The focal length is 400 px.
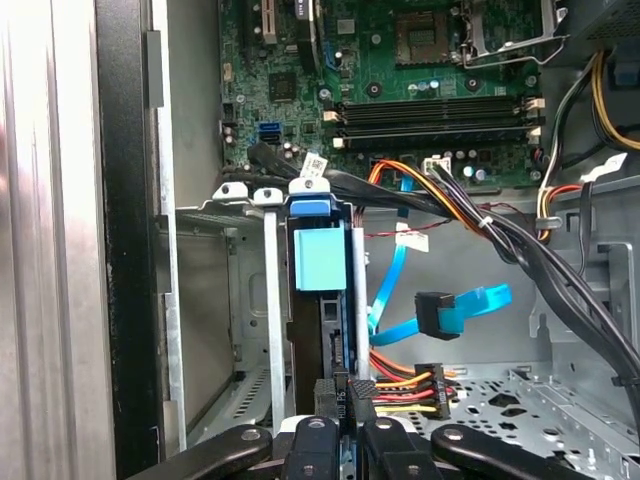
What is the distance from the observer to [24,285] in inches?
13.51

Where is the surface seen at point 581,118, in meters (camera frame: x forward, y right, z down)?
(0.302, 0.203, -0.097)

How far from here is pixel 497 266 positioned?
1.044ft

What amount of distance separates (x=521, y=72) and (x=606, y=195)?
0.125 metres

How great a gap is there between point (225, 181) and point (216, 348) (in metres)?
0.116

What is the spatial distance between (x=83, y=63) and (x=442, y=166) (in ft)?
1.033

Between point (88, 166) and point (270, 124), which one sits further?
point (88, 166)

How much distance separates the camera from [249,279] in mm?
328

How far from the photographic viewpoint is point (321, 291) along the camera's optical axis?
0.173 m

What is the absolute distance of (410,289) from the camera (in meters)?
0.323

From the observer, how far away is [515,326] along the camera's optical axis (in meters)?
0.317

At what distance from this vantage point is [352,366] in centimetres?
17.8

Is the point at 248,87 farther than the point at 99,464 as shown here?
No

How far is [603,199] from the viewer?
0.752 ft

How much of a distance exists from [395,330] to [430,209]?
83 millimetres

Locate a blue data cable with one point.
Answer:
[451,313]

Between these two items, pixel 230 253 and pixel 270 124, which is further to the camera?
pixel 230 253

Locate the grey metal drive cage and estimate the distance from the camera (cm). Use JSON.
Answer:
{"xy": [269, 299], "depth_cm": 17.2}

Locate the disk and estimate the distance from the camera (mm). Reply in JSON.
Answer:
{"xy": [334, 345], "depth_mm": 174}

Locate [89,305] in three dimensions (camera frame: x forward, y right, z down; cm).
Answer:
(34.0, -19.7, 5.3)
